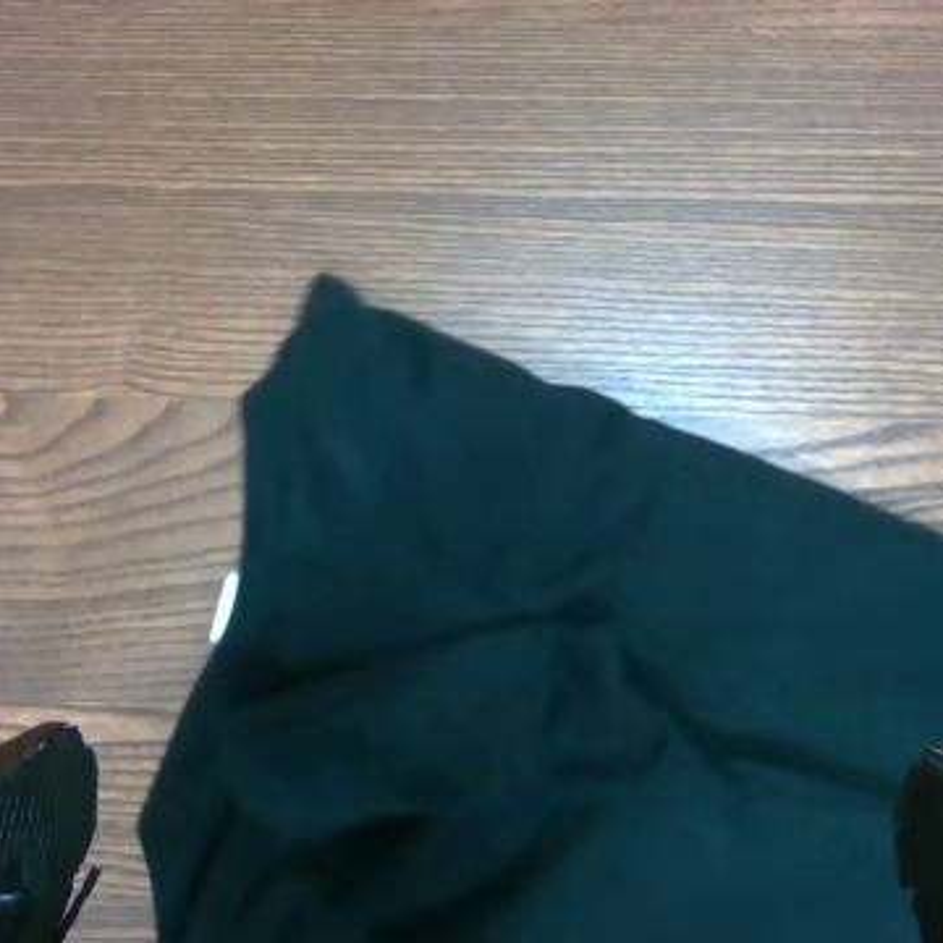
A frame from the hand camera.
Q: tool tip to the dark fabric seen at (595, 664), distance please
(in centimetres)
A: 24 cm.
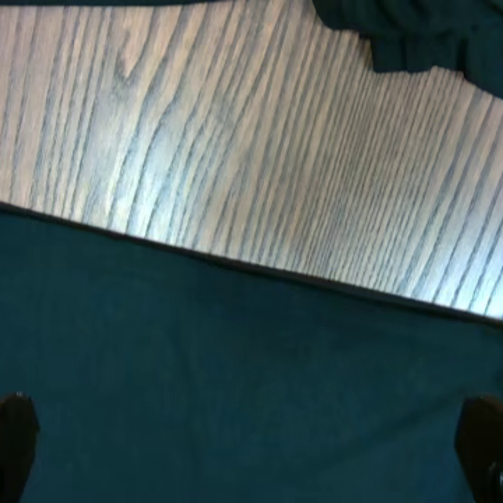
Q: tool tip to the fabric seen at (229, 383), distance please
(in centimetres)
A: 16 cm.
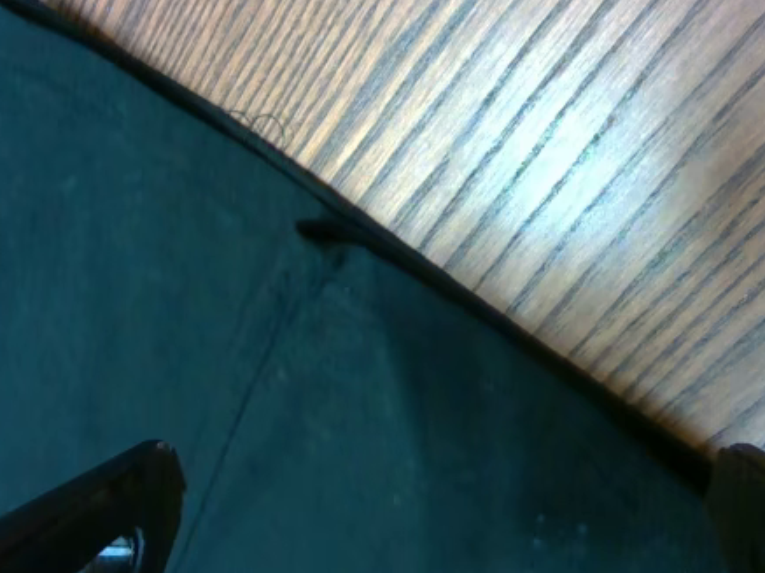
Q: tool tip to the dark fabric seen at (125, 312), distance please
(in centimetres)
A: 16 cm.
